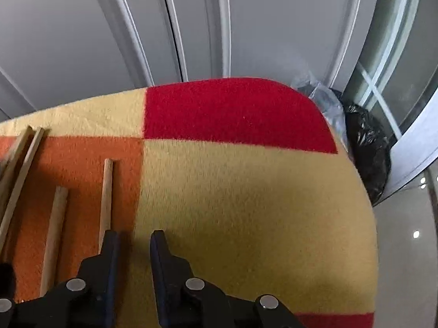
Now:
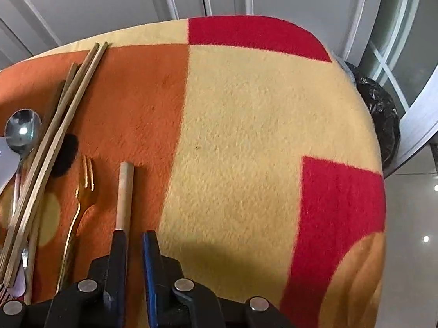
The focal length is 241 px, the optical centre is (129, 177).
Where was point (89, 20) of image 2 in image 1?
[48, 65]
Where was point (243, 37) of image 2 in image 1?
[218, 121]
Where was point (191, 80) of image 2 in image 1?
[142, 204]
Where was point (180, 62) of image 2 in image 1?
[130, 171]
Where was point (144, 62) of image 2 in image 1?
[85, 167]
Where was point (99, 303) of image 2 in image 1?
on the gripper
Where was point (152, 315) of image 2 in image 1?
on the gripper
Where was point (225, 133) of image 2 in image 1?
hidden
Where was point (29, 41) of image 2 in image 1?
out of view
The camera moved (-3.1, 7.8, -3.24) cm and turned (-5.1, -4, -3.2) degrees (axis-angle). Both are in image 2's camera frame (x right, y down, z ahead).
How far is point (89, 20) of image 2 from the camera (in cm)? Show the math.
Same point in image 1: (48, 65)
Lens distortion: too large to triangulate
Depth ≈ 44.3 cm
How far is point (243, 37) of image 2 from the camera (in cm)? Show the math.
Same point in image 1: (218, 121)
Lens distortion: too large to triangulate
Depth ≈ 16.7 cm
